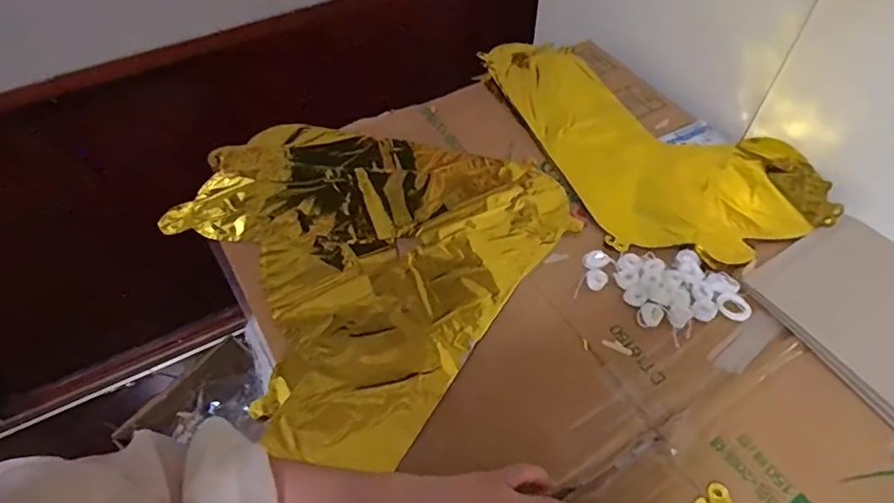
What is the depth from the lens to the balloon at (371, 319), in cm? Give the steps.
Edges: (500, 158), (272, 456)
Real size across the line of sight ≈ 38.7 cm
Size in pixels = √((500 − 272)² + (456 − 158)²) = 375 px
Focal length ≈ 550 px
Depth = focal length × real size / size in pixels = 550 × 38.7 / 375 = 56.8 cm
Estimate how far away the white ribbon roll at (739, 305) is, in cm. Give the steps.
Edges: (717, 307), (750, 307)
Real size across the line of sight ≈ 3.1 cm
Size in pixels = 750 − 717 = 33 px
Depth = focal length × real size / size in pixels = 550 × 3.1 / 33 = 51.7 cm
